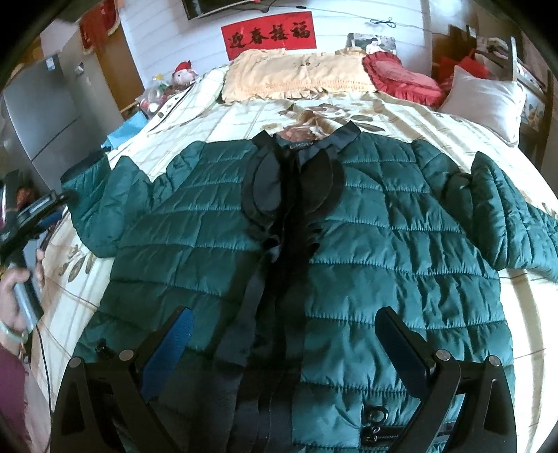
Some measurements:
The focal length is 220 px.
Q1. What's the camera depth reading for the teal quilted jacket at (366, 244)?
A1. Roughly 17.8cm.

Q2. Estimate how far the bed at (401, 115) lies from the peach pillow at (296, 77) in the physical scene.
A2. About 53.4cm.

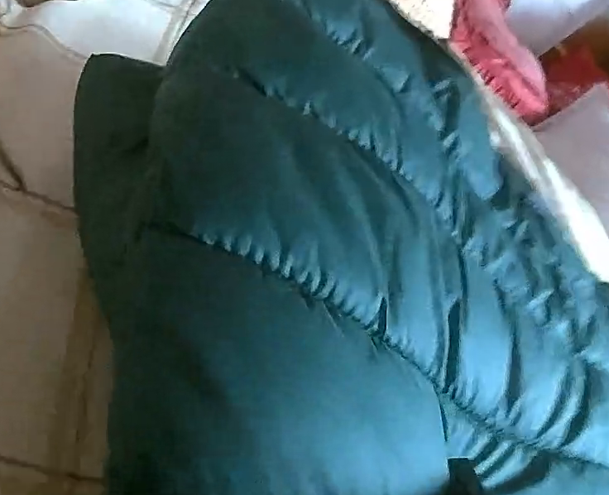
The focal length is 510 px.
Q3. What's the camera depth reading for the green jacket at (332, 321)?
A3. Roughly 9.5cm.

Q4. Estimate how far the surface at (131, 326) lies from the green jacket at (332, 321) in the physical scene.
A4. About 3.7cm.

